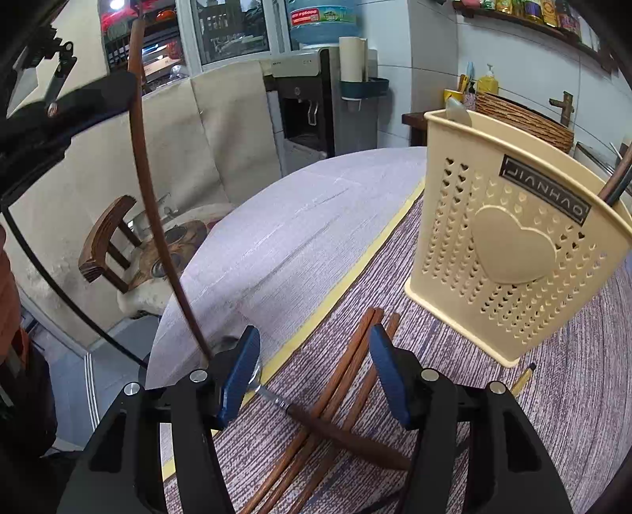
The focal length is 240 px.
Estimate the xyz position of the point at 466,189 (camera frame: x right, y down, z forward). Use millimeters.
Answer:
(82, -42, 109)

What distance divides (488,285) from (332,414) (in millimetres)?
138

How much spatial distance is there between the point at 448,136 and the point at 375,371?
0.161 m

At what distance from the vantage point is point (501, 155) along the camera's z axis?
8.1 centimetres

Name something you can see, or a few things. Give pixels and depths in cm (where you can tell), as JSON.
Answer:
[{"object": "wooden chair", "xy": [107, 241]}, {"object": "thin pen-like stick", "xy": [521, 380]}, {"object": "striped purple mat", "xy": [553, 395]}, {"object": "brown handle", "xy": [348, 437], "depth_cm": 13.4}, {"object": "basket", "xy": [509, 237], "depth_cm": 10.0}]

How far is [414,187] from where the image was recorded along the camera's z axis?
0.324 meters

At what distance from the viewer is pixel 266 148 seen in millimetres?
989

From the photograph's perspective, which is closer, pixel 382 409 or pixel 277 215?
pixel 382 409

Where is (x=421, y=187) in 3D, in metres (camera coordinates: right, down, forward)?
(0.156, -0.117, 0.322)

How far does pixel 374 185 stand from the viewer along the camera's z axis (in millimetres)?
336

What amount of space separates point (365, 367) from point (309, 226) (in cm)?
17.5

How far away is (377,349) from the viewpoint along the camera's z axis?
0.103 m

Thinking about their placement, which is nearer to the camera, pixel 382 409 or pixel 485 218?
pixel 485 218

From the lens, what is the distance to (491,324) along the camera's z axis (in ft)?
0.468

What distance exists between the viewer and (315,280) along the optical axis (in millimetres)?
230

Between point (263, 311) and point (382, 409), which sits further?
point (263, 311)

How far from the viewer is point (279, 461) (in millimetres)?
125

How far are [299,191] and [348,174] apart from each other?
0.085 meters
